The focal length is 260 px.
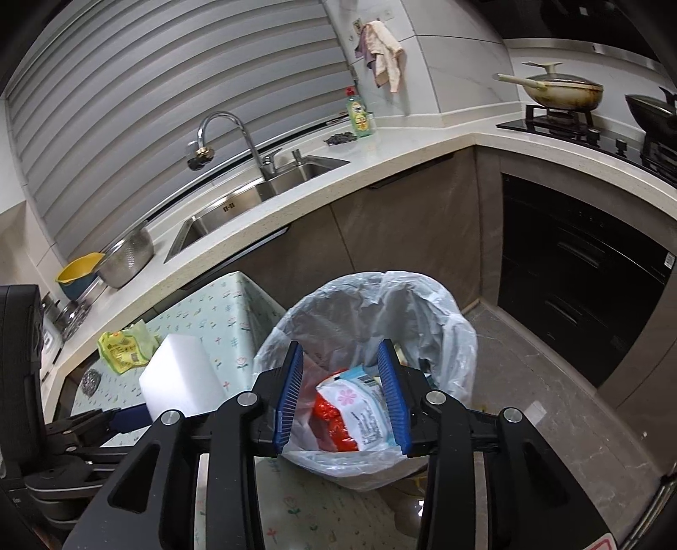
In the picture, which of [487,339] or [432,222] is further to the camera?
[487,339]

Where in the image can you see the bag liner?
[423,305]

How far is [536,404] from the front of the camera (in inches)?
26.93

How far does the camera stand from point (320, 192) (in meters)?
0.559

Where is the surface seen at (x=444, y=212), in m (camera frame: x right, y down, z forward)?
(0.320, -0.221, 0.746)

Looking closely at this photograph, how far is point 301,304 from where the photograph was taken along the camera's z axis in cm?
36.2

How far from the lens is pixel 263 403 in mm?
82

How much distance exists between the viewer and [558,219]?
52.0cm

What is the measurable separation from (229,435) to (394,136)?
37.88 inches

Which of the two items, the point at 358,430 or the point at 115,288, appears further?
the point at 115,288

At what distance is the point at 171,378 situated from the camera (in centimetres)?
13.6

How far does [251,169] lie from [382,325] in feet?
2.969

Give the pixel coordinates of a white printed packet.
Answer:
(363,410)

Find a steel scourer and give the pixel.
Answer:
[89,380]

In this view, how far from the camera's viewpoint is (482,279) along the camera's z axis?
1.008 metres

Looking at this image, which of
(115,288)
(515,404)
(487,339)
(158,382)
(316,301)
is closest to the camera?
(158,382)

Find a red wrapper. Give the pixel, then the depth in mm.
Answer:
(334, 418), 283 mm

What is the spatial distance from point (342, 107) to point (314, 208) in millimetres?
802

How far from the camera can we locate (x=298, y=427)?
0.272 meters

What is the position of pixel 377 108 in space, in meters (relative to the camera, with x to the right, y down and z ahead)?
(0.168, -0.796, 0.985)

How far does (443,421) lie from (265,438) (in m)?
0.055
